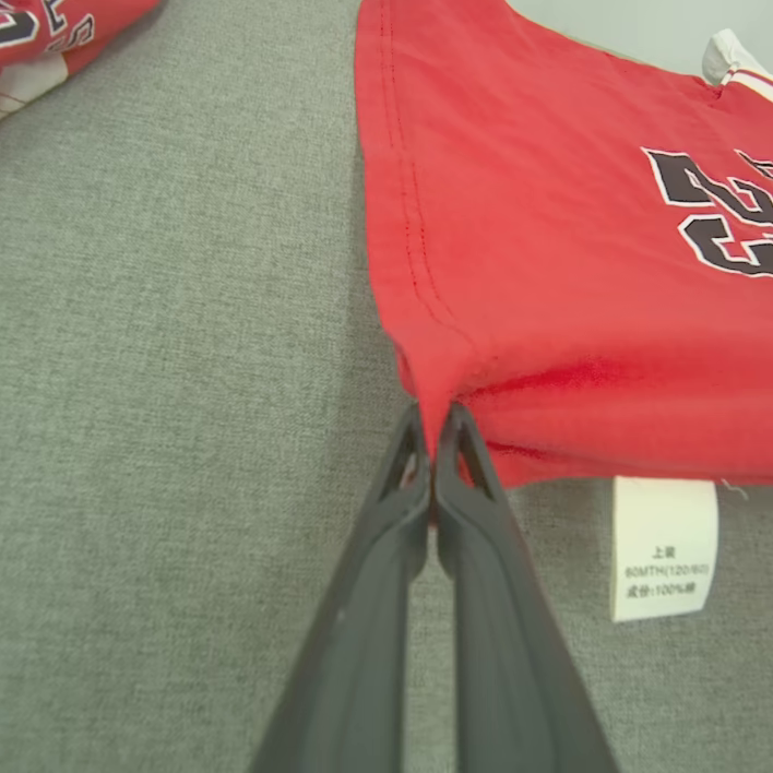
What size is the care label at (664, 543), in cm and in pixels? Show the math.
Real span: about 3.0 cm
Edge pixels: (663, 617), (666, 479)
Span in pixels = sqrt((666 - 663)^2 + (617 - 479)^2) = 138 px
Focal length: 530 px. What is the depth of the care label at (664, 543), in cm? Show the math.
Depth = focal length * real span / span in pixels = 530 * 3.0 / 138 = 11.5 cm
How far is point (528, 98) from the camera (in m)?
0.250
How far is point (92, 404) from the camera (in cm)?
13.4
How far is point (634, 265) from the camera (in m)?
0.194
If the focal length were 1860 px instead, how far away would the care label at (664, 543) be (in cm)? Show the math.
Depth = focal length * real span / span in pixels = 1860 * 3.0 / 138 = 40.4 cm
